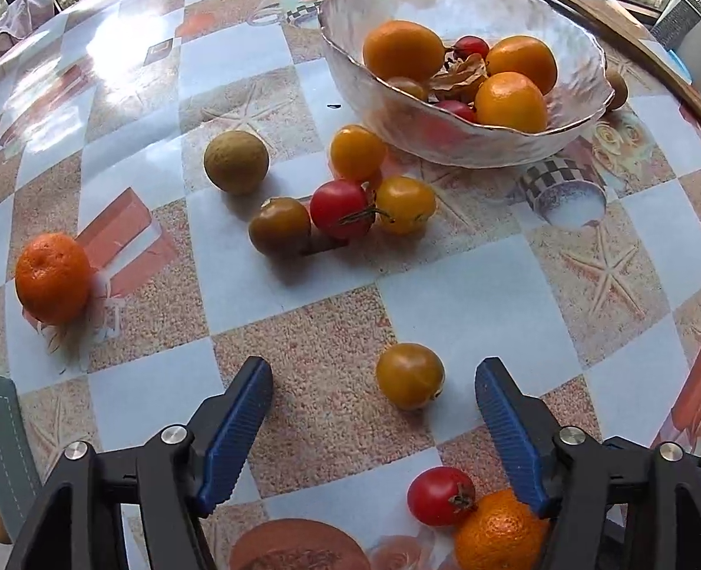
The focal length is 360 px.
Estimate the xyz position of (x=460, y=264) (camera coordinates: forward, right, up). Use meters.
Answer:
(0.135, 0.042, 0.008)

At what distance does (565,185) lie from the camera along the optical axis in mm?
145

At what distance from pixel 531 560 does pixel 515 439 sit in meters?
0.049

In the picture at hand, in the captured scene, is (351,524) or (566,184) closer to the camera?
(351,524)

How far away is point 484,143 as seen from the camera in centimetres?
10.6

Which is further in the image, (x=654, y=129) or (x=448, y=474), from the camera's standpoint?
(x=654, y=129)

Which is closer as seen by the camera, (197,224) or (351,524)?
(351,524)

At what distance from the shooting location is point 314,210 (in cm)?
12.6

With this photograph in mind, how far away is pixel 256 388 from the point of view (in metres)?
0.105

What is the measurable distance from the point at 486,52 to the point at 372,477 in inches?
7.58

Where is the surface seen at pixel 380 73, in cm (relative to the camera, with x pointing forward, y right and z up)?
(13.9, 1.2, 9.2)

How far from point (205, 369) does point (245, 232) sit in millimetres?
56

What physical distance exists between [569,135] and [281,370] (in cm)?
13.4

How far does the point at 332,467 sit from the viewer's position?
0.116 metres

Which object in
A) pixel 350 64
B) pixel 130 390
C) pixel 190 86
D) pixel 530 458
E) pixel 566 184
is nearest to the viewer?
pixel 530 458

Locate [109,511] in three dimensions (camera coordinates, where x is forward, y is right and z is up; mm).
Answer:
(59, -58, -54)

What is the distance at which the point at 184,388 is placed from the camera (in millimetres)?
124

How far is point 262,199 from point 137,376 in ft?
0.295

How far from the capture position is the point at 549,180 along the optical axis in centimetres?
14.6

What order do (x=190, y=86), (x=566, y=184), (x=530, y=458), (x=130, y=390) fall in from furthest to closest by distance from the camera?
(x=190, y=86) → (x=566, y=184) → (x=130, y=390) → (x=530, y=458)

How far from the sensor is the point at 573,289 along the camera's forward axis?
0.131 meters

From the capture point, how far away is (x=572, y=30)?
11.9 centimetres

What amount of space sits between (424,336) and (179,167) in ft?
0.433
